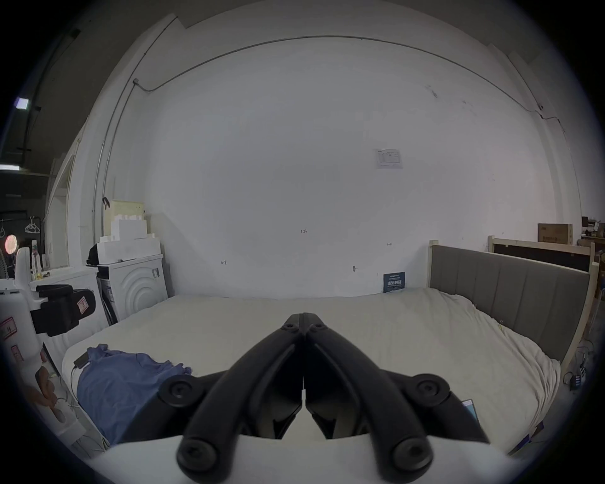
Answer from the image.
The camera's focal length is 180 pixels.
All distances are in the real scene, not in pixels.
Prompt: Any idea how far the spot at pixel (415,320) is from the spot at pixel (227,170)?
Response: About 157.8 centimeters apart.

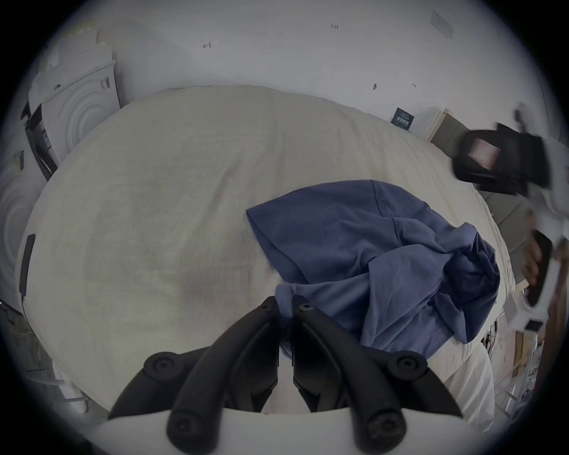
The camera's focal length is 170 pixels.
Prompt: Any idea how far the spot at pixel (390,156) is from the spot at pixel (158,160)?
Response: About 55.4 centimeters apart.

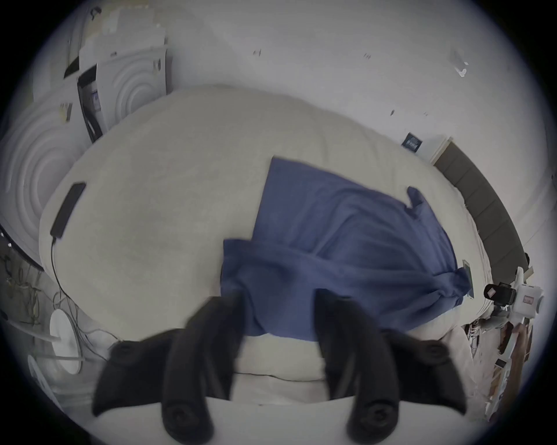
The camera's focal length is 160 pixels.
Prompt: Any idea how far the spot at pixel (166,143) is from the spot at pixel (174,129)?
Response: About 8.6 centimeters apart.

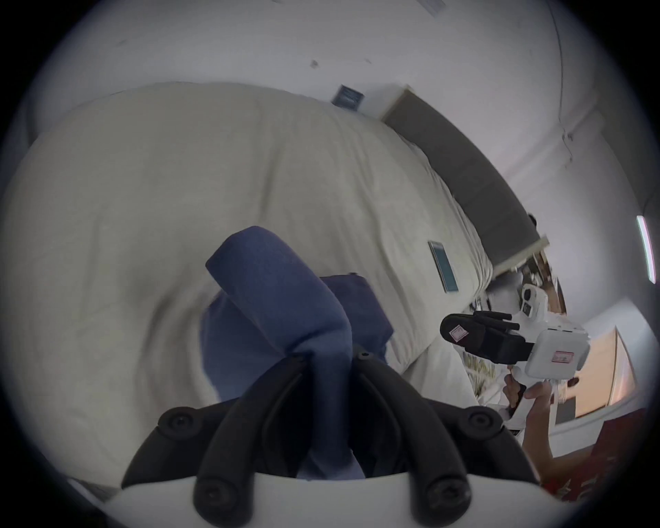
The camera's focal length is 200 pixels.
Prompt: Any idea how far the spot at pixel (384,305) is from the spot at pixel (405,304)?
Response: About 5.7 centimeters apart.

